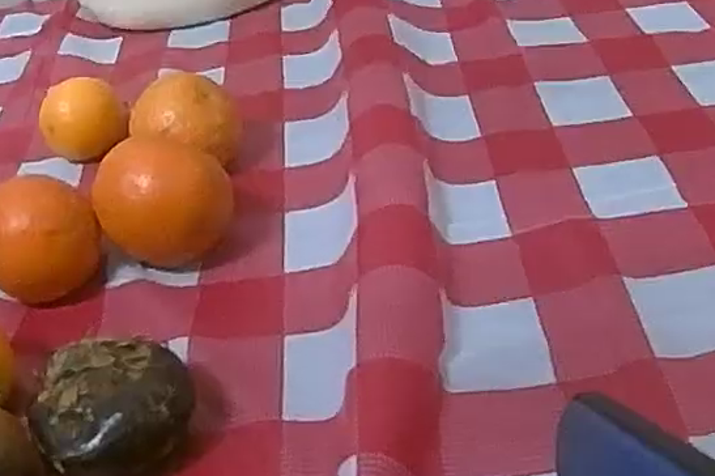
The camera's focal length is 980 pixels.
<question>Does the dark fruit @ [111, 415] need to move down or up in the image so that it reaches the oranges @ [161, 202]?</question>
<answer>Up</answer>
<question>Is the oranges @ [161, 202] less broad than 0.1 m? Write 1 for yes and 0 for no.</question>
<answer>1</answer>
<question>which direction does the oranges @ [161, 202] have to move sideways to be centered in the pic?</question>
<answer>Right</answer>
